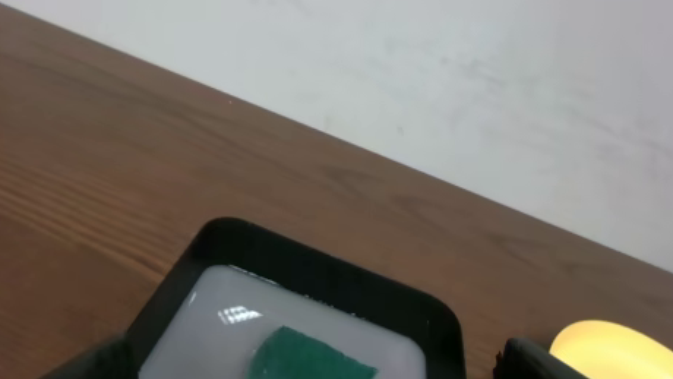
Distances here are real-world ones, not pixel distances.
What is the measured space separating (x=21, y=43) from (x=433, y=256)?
522mm

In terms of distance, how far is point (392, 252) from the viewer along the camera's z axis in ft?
1.457

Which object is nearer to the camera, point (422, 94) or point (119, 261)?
point (119, 261)

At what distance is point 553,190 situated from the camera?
0.603m

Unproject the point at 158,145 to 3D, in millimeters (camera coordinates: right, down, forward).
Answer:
(-173, -43, 456)

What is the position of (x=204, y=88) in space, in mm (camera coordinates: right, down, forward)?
(-170, -129, 603)

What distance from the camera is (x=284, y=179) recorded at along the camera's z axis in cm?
48.6

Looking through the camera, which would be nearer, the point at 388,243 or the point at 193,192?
the point at 193,192

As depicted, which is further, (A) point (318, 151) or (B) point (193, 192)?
(A) point (318, 151)

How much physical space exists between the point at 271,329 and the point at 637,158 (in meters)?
0.489

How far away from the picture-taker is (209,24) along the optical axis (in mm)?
567

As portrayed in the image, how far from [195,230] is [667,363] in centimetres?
38.2

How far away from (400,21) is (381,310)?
1.105 feet

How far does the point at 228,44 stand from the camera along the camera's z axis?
0.575m

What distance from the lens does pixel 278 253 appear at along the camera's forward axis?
13.20 inches

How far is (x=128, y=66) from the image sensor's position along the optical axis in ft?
1.898

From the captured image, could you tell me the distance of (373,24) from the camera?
1.770 ft

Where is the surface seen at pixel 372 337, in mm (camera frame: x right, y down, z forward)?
(25, 105, 338)

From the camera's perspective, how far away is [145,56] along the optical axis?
60.1 cm

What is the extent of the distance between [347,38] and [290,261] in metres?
0.314

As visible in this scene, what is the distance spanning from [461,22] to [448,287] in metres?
0.289

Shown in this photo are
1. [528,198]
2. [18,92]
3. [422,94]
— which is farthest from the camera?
[528,198]

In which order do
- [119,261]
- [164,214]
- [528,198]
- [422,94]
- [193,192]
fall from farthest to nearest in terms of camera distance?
[528,198] → [422,94] → [193,192] → [164,214] → [119,261]
